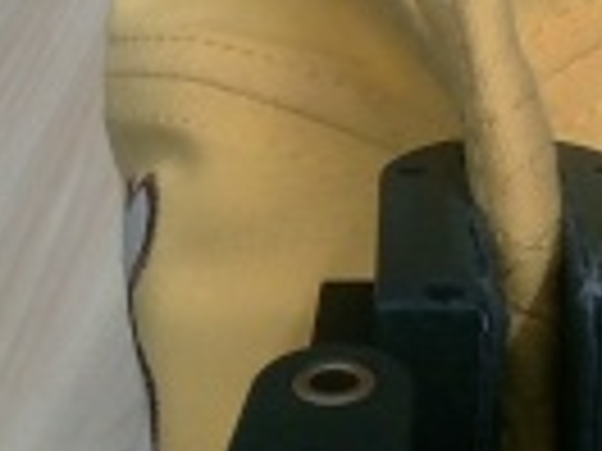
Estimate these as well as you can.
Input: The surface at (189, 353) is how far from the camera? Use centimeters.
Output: 14cm.
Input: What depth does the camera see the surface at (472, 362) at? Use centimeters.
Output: 8cm.
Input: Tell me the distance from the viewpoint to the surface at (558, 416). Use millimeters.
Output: 89mm.
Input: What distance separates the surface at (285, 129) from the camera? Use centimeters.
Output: 14cm.
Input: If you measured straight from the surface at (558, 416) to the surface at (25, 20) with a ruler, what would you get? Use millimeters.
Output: 445mm.
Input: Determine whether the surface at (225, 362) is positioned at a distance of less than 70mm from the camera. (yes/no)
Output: No.
